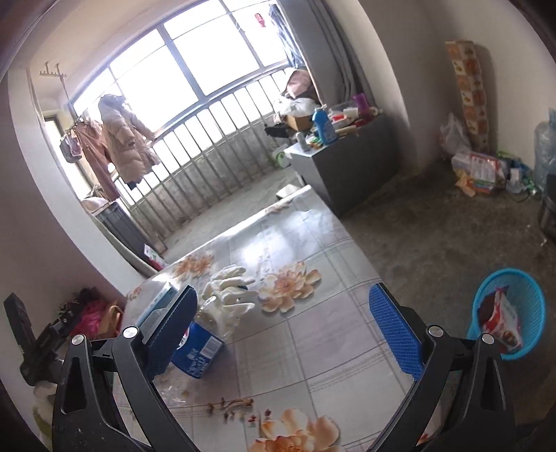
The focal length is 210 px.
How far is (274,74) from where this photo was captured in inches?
73.27

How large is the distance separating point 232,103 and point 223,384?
2.34m

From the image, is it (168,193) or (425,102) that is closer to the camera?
(425,102)

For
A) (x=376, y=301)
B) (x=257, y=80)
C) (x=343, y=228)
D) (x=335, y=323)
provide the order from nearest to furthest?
1. (x=376, y=301)
2. (x=335, y=323)
3. (x=343, y=228)
4. (x=257, y=80)

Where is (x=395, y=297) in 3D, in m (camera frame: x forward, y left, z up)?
(0.682, -0.406, -0.252)

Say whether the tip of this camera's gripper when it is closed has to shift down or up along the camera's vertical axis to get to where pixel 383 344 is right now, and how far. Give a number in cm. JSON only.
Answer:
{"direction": "down", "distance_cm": 10.1}

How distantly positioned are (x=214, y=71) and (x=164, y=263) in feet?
6.87

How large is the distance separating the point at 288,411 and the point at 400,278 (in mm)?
701

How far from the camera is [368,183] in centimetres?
115.5

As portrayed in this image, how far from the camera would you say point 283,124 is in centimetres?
168.2

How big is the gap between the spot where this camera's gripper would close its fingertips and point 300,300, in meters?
0.20

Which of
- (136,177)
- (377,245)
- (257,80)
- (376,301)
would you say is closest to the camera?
(376,301)

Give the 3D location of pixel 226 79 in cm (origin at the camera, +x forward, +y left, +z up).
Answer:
(190.9, 66.0, 167.5)

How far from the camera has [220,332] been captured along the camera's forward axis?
28.2cm

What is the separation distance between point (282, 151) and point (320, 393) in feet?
7.48

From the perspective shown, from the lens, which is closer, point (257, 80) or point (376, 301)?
point (376, 301)

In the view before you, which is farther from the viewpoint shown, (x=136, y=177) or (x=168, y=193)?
(x=168, y=193)

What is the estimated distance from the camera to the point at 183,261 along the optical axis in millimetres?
596

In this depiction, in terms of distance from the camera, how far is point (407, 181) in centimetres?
114.0

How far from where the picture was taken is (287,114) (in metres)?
1.46

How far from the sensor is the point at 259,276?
402 millimetres

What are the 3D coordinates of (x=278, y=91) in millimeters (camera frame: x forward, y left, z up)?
(1975, 72, 1478)

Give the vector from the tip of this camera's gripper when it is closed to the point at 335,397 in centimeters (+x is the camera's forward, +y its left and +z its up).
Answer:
(5.3, -5.6, -15.5)

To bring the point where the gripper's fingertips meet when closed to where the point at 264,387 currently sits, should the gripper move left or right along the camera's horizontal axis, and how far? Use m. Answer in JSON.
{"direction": "left", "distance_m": 0.028}

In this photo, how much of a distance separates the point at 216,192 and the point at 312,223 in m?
2.15

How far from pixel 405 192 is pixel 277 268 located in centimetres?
101.0

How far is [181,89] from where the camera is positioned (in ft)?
5.94
